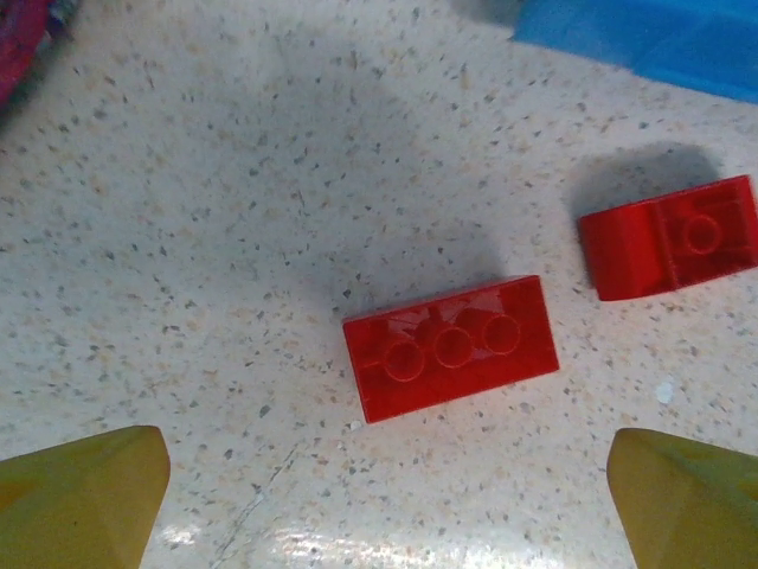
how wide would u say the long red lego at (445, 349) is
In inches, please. 1.2
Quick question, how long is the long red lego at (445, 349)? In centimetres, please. 6.3
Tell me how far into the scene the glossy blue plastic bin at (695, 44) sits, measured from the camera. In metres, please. 0.135
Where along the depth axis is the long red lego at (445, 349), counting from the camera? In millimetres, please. 144
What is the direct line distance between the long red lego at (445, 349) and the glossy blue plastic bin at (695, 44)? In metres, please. 0.117
